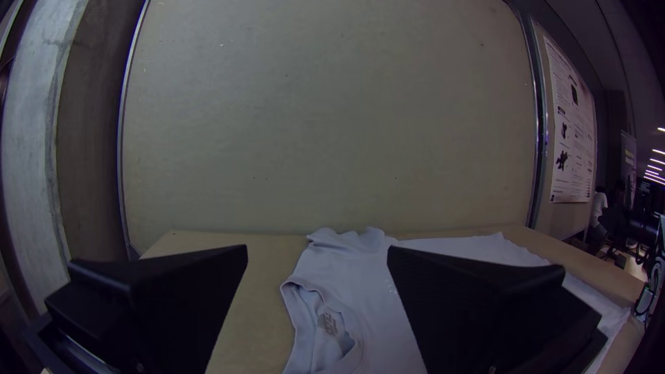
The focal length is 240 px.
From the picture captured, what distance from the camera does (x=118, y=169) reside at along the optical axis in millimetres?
467

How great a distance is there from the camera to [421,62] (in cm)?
56.5

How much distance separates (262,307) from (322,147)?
0.387 metres

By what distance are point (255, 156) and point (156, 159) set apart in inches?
10.30

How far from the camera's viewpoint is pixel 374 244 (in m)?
0.498

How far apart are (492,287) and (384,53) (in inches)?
25.55

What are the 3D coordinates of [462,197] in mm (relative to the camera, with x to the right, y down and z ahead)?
(458, 25, 660)

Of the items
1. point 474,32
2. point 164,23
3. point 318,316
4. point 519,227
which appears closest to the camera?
point 318,316

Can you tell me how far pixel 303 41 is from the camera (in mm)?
510

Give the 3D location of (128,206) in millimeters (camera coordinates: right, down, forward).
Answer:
(-514, 44, 502)

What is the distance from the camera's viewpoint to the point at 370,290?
0.324 m

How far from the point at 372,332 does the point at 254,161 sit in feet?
1.442

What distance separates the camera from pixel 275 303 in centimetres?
31.2

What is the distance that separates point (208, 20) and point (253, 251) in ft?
1.877

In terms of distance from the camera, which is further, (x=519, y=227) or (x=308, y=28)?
(x=519, y=227)

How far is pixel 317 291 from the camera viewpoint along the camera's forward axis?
308 mm

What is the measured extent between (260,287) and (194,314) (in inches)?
12.26

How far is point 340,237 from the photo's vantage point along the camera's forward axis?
521 mm

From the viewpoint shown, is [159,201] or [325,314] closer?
[325,314]

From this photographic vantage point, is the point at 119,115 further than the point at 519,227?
No

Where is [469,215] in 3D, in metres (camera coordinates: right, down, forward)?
(0.503, 0.086, 0.678)

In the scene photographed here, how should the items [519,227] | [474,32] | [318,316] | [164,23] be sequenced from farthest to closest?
1. [519,227]
2. [474,32]
3. [164,23]
4. [318,316]

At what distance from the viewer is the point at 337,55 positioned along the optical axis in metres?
0.530
